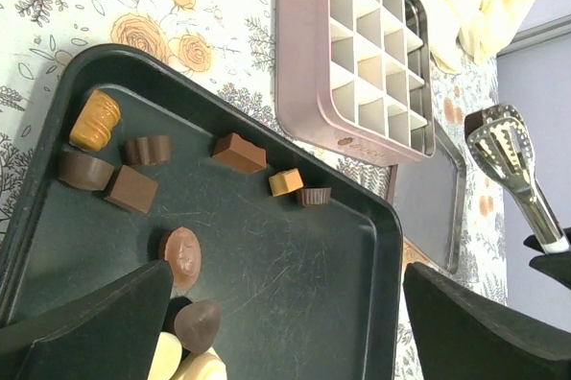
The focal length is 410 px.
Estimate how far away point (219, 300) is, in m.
0.287
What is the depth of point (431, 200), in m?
0.544
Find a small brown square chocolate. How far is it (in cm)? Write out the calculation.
Pixel: (131, 192)
Opposite edges: (112, 181), (152, 200)
Span in the image = sqrt((152 - 112)^2 + (200 - 181)^2) = 44 px
True span ≈ 2.4 cm
Distance from the camera = focal length * true span / span in the image = 410 * 2.4 / 44 = 22.4 cm
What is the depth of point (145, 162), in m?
0.237
